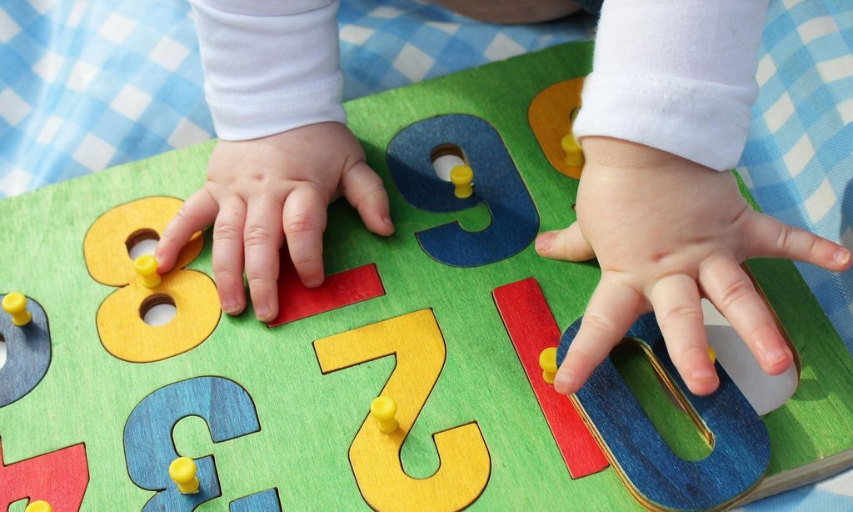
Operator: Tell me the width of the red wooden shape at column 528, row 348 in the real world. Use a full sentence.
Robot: The width of the red wooden shape at column 528, row 348 is 0.6 inches.
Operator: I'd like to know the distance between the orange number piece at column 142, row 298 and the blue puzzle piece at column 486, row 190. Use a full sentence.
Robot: The Euclidean distance from the orange number piece at column 142, row 298 to the blue puzzle piece at column 486, row 190 measures 4.8 inches.
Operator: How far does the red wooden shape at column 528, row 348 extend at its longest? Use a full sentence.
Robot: The object referred to as the red wooden shape at column 528, row 348 is roughly 2.6 inches long.
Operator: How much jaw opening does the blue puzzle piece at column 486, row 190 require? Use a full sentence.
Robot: To fit around the blue puzzle piece at column 486, row 190, the fingers should spread 1.7 inches.
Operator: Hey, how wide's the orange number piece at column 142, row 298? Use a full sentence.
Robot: The orange number piece at column 142, row 298 measures 1.5 inches across.
